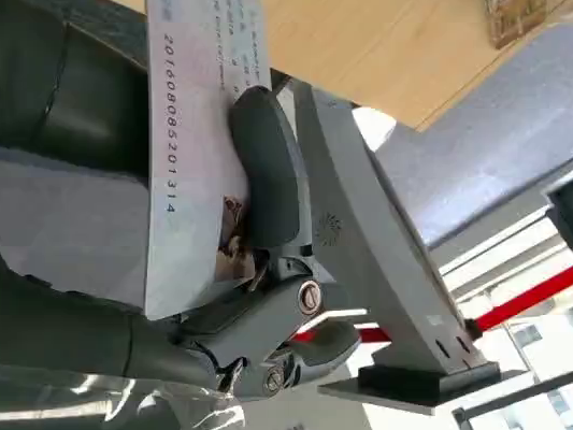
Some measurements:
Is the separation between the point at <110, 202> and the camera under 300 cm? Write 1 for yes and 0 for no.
1

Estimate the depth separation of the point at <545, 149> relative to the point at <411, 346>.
153 cm more distance.

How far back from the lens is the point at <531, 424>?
Its depth is about 310 cm.

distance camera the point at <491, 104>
Depth: 205 cm.

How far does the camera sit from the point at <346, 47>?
Its depth is about 42 cm.

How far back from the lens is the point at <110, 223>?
The point at <110, 223> sits about 187 cm away.

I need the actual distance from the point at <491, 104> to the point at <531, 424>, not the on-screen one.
approx 227 cm

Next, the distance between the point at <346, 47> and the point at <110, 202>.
Best guess: 153 cm.

